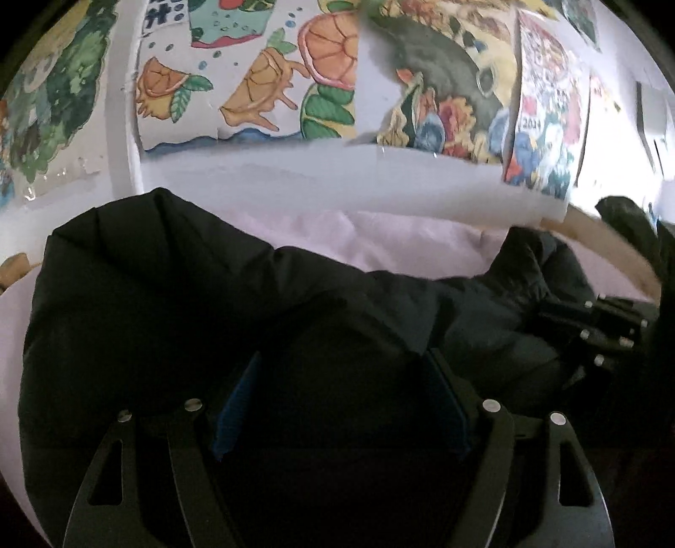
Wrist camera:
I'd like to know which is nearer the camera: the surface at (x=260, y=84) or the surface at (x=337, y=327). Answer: The surface at (x=337, y=327).
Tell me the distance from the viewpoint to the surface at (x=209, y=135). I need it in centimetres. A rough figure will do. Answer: About 23 cm.
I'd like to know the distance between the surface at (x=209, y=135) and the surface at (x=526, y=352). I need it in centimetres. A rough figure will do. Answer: Close to 36 cm.
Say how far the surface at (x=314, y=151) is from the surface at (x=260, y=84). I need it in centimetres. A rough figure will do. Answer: It comes to 11 cm.
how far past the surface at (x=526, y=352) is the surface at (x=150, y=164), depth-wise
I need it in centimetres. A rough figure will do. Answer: That's about 10 cm.
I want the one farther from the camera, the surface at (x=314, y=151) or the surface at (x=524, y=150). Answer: My answer is the surface at (x=524, y=150).
